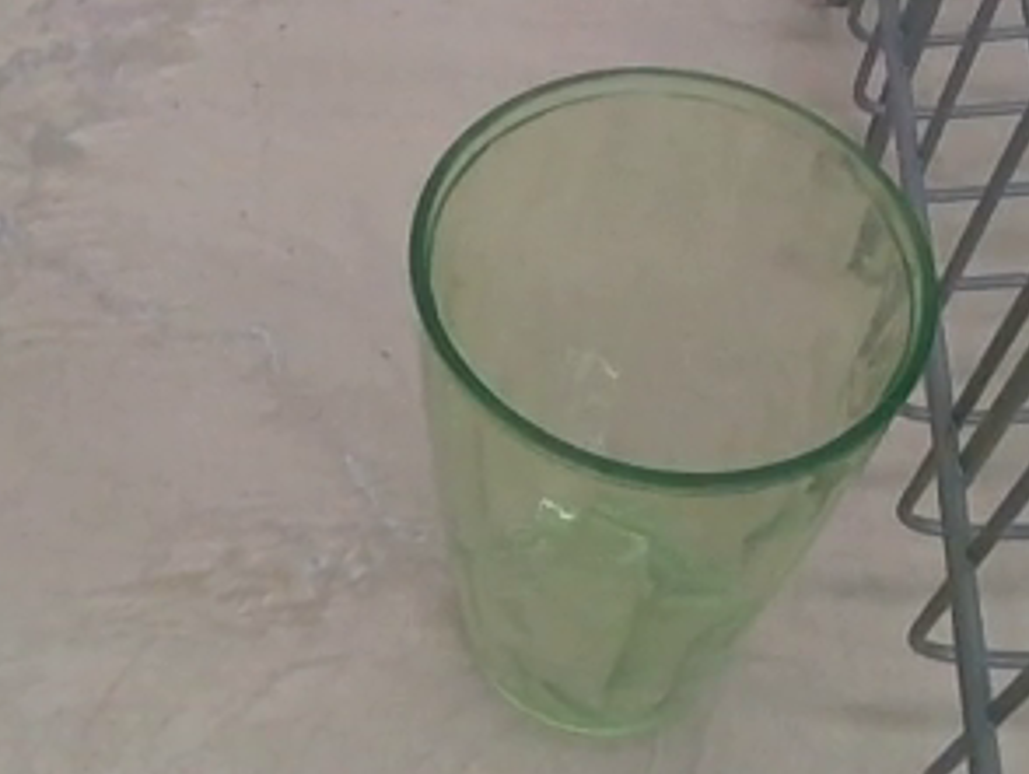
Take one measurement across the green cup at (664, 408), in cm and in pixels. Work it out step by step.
True size ≈ 7.5 cm
Opposite edges: (411, 245), (825, 512)
Size in pixels = √((825 − 411)² + (512 − 245)²) = 493 px
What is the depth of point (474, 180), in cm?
23.2
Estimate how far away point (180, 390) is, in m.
0.360
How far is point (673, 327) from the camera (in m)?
0.275
